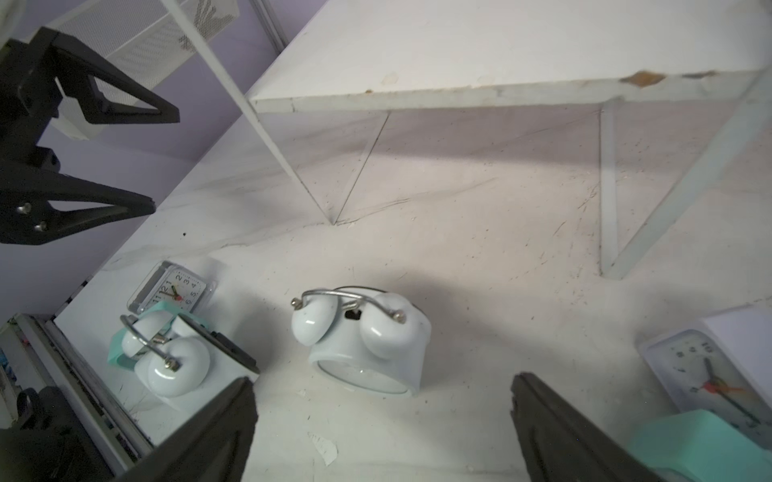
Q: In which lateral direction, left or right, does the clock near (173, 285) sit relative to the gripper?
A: Left.
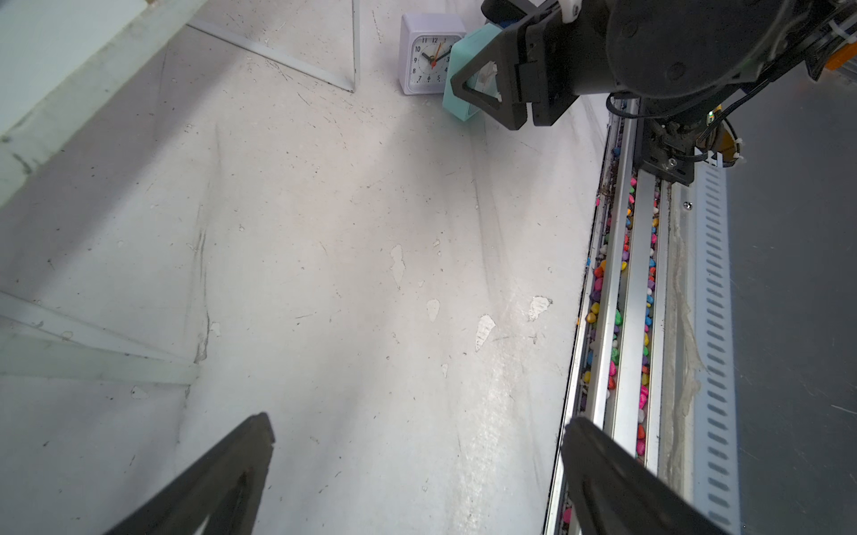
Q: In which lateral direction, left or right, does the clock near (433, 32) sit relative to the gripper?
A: Right.
